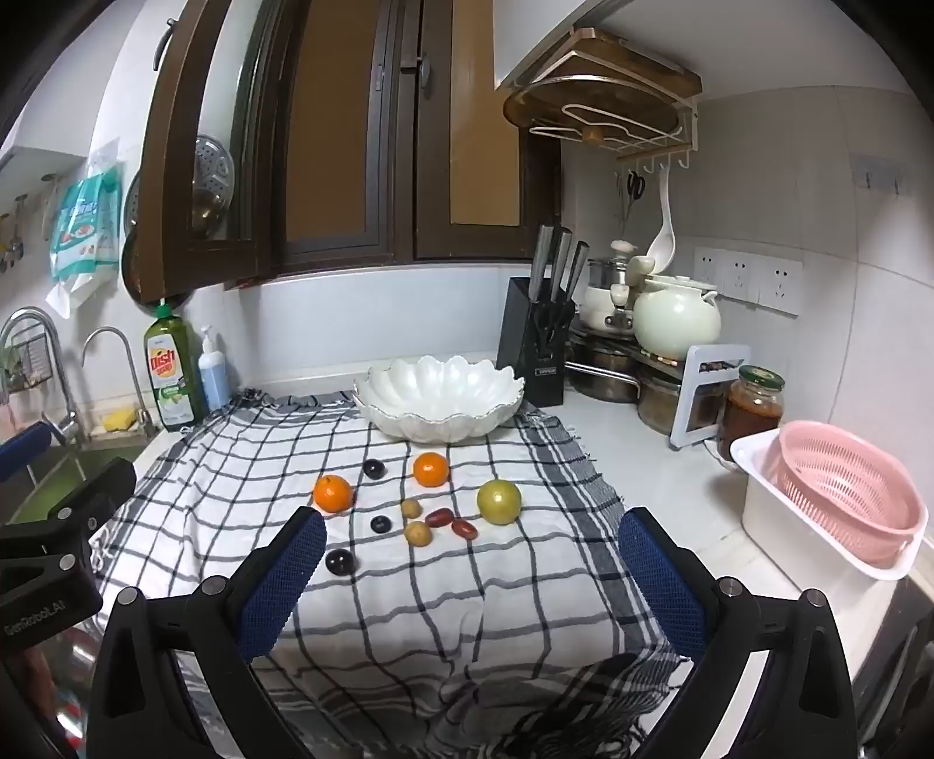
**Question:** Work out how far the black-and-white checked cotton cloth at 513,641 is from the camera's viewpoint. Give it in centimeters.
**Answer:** 23.7 cm.

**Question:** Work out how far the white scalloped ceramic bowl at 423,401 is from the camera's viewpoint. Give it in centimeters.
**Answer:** 66.9 cm.

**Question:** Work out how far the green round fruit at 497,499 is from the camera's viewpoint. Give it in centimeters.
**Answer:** 36.2 cm.

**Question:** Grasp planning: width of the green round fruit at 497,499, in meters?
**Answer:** 0.046 m.

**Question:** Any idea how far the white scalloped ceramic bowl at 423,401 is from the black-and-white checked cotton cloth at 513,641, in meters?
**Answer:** 0.487 m.

